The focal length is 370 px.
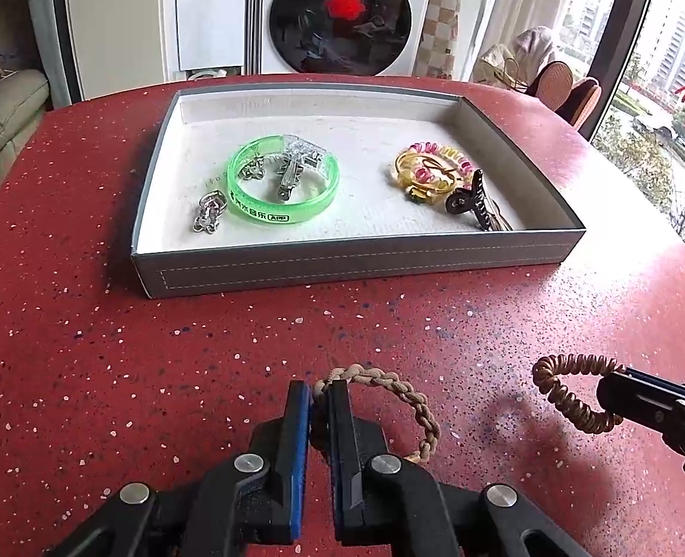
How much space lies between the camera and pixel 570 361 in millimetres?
154

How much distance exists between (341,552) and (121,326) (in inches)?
6.01

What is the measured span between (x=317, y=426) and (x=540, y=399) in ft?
0.447

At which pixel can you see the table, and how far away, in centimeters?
(76, 396), 14.0 centimeters

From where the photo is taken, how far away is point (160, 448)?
134 millimetres

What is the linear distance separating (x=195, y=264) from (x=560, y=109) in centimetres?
112.1

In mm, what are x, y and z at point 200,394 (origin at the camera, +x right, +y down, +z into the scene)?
(-64, 53, 154)

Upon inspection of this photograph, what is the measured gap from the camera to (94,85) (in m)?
0.748

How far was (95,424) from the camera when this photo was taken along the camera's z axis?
13.3 cm

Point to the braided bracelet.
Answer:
(400, 396)

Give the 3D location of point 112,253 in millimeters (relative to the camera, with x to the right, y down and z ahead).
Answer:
(-143, -18, 199)

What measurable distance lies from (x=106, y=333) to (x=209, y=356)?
0.198 feet

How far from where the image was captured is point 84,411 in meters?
0.136

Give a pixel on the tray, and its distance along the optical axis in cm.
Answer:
[352,271], 19.9 cm

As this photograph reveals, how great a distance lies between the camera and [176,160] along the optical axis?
0.260 meters

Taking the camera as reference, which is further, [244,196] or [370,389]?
[244,196]

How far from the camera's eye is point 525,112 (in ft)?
1.544

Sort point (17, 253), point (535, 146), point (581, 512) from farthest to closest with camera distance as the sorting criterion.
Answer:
point (535, 146) > point (17, 253) > point (581, 512)

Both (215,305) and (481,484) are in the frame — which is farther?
(215,305)

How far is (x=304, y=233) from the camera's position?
22.4 cm
